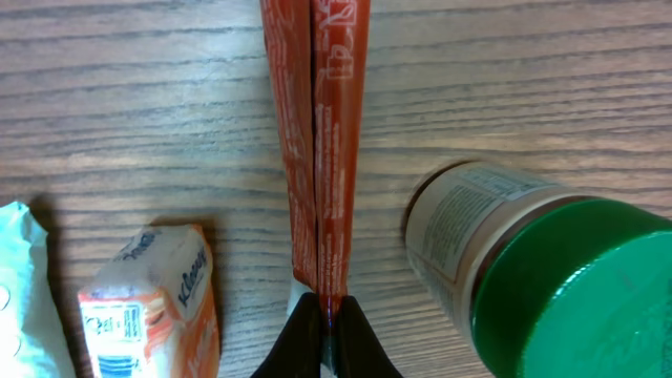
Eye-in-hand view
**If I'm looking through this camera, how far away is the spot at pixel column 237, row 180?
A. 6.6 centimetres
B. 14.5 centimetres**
B

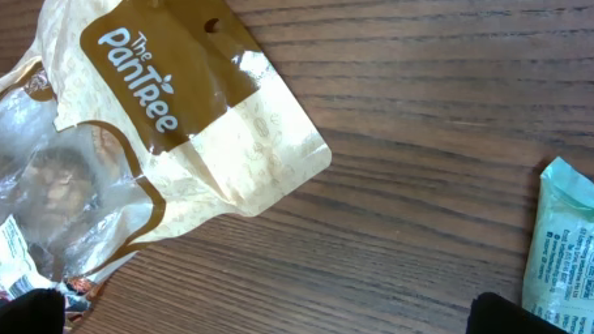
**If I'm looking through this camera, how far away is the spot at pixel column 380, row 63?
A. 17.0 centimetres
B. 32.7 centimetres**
A

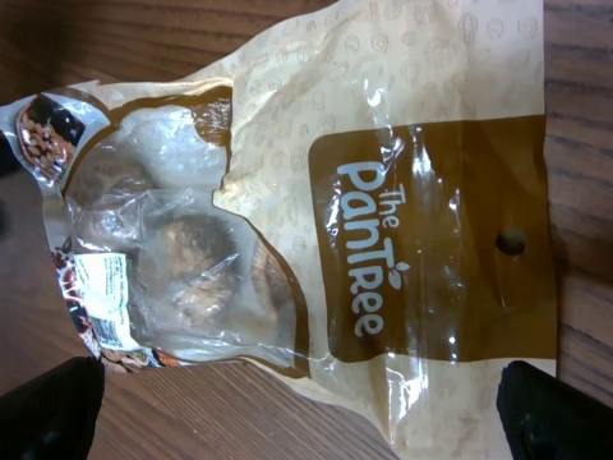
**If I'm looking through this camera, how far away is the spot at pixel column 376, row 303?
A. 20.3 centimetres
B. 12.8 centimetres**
B

